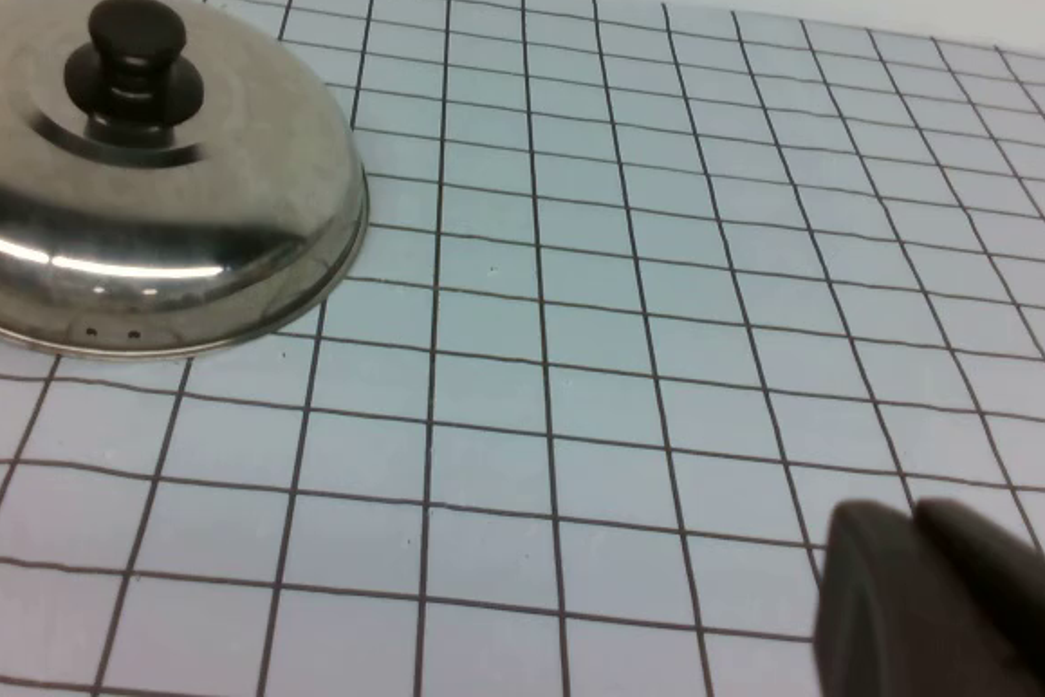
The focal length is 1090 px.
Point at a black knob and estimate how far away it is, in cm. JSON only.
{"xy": [130, 78], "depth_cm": 44.4}
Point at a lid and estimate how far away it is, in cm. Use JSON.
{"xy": [130, 177], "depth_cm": 44.3}
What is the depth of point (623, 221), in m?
0.578
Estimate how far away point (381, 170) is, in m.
0.572
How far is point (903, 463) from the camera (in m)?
0.481
